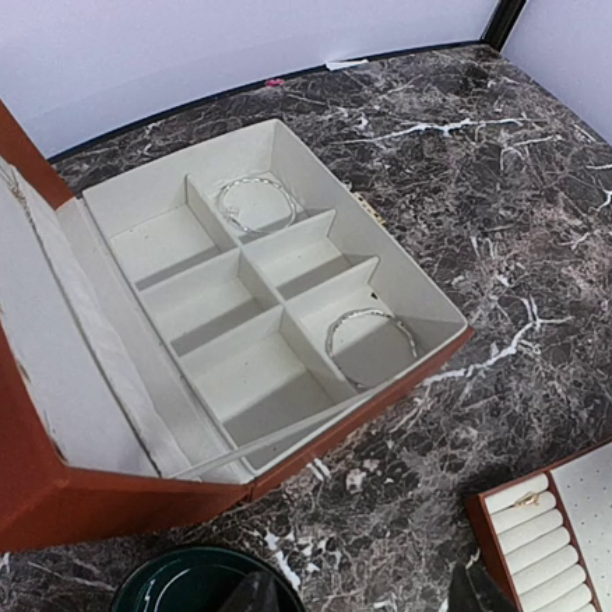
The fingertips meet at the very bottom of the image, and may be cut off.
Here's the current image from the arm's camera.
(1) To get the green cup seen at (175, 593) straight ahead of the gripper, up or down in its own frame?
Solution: down
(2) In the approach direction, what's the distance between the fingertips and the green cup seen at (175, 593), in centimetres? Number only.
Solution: 6.0
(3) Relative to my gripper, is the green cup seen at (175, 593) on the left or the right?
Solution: left
